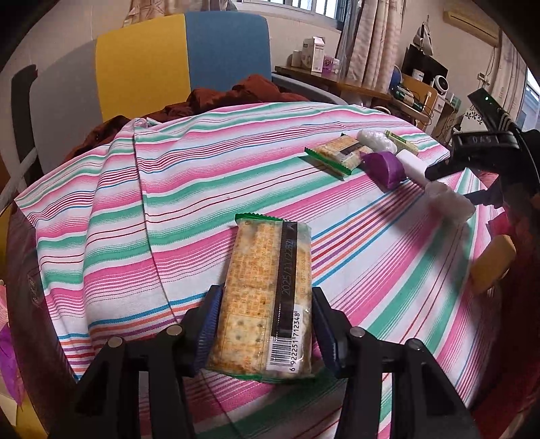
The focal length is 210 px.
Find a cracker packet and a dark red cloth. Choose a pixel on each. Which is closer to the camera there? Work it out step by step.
Cracker packet: at (263, 297), depth ≈ 10.4 cm
Dark red cloth: at (236, 95), depth ≈ 38.4 cm
Compare the depths: 10.4 < 38.4
Answer: cracker packet
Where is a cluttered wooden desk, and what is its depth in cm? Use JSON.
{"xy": [353, 87], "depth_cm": 70.4}
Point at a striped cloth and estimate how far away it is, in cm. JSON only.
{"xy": [169, 203], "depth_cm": 16.6}
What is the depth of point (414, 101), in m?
1.04
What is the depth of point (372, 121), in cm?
40.1
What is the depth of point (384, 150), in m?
0.26
